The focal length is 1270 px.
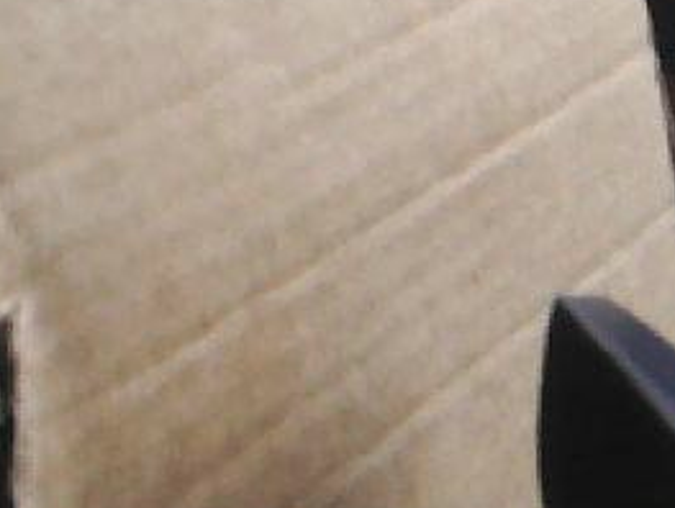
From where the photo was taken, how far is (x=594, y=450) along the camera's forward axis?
0.362 feet

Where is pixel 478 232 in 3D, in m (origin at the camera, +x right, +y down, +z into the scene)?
(0.016, -0.003, 0.148)

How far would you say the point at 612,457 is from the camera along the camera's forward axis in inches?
4.20

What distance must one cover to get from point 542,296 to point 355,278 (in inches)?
1.28

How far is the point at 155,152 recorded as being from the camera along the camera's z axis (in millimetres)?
115

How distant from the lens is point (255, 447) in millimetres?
127

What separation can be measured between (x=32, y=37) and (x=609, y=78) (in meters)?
0.086

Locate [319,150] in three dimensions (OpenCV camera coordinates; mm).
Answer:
(-2, -11, 129)

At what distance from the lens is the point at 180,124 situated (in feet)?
0.382

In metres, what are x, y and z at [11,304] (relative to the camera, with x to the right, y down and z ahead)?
(-0.027, 0.004, 0.105)

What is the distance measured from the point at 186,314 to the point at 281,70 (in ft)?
0.085

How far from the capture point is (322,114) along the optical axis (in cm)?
12.9

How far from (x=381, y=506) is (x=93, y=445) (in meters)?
0.038

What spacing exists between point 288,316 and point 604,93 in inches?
2.35

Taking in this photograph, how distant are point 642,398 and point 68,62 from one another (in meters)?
0.053

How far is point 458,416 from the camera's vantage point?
0.148m

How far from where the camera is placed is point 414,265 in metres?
0.141

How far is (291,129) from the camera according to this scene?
0.126 meters

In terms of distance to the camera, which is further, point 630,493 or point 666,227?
point 666,227

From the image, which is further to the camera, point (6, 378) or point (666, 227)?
point (666, 227)
